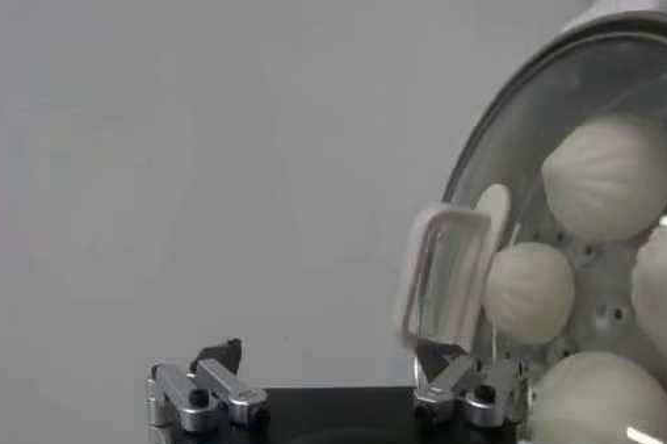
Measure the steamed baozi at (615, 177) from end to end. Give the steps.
Real size: about 6.7 cm
Endpoints: (571, 132), (655, 217)
Apparent size = sqrt((655 - 571)^2 + (217 - 132)^2) = 120 px
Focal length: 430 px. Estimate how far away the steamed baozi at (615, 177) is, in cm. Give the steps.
Depth = focal length * real size / apparent size = 430 * 6.7 / 120 = 24.0 cm
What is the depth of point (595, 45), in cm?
25.3
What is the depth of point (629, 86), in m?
0.257
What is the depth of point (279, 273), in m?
0.552
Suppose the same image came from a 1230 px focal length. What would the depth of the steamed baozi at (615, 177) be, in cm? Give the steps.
Depth = focal length * real size / apparent size = 1230 * 6.7 / 120 = 68.7 cm
